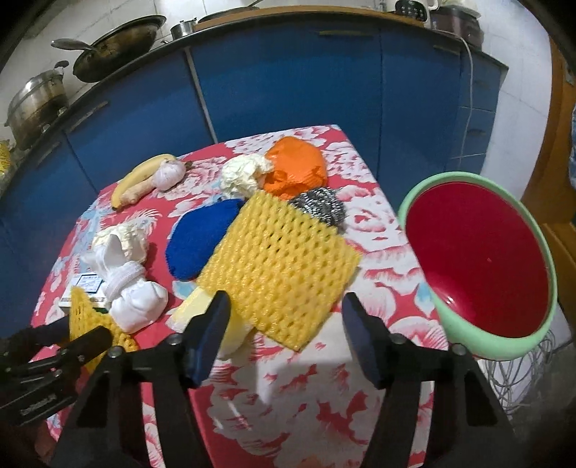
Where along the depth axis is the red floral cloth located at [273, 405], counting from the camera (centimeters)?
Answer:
10.4 cm
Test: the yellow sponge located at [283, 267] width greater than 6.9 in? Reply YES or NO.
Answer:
NO
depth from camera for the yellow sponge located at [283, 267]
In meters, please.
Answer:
0.136 m
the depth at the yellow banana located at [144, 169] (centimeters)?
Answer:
32.0 cm
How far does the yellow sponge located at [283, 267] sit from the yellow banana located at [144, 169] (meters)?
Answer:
0.338 m
